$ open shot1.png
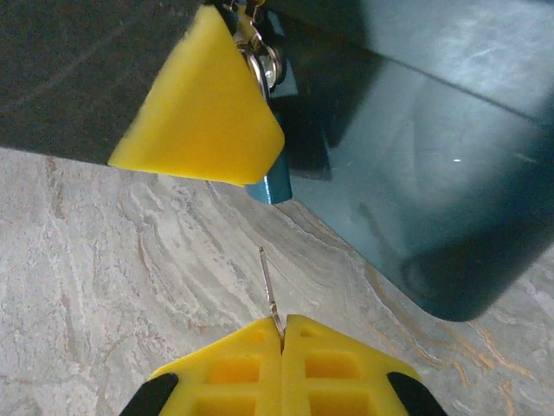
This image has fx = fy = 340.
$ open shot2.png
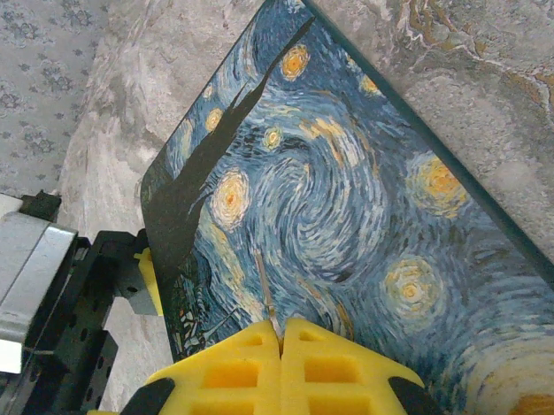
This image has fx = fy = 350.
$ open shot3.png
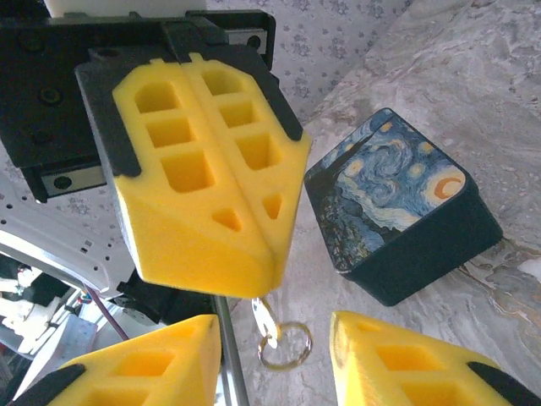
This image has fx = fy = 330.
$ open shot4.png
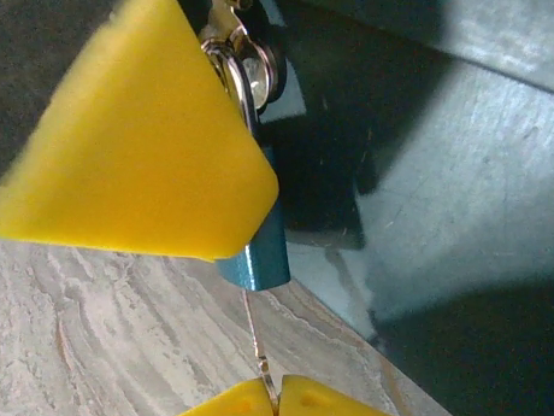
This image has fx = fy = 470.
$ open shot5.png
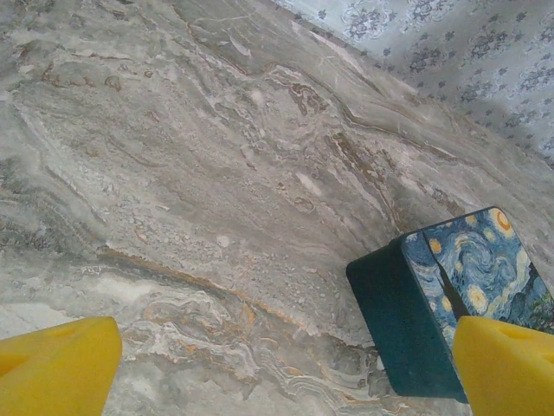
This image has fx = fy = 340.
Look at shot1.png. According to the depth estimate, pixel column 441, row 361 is thirteen centimetres from the camera.
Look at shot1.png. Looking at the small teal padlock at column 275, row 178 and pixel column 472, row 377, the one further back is pixel column 472, row 377.
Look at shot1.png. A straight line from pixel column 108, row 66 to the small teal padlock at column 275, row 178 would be five centimetres long.
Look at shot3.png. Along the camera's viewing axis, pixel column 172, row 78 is nine centimetres out.
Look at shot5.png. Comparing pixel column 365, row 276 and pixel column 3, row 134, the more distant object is pixel column 365, row 276.
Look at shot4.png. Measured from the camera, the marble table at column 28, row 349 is nineteen centimetres away.
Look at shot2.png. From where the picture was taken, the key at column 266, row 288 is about eleven centimetres away.
